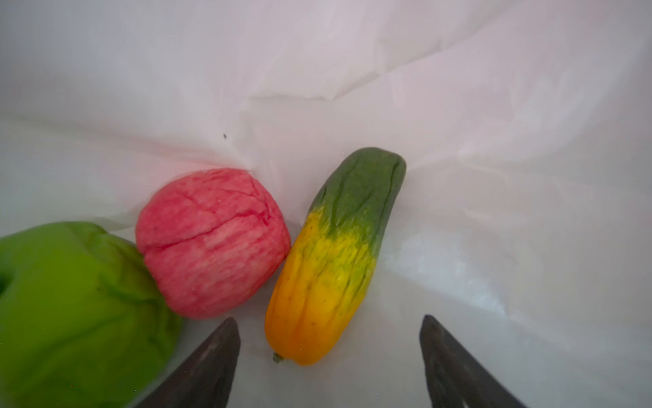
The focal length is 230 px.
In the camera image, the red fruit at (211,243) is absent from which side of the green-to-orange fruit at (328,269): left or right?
Right
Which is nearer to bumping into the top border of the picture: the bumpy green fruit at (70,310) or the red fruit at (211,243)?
The red fruit
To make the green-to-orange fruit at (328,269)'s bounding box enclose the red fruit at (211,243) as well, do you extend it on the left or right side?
Left
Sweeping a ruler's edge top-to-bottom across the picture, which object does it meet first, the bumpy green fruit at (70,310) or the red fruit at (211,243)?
The red fruit
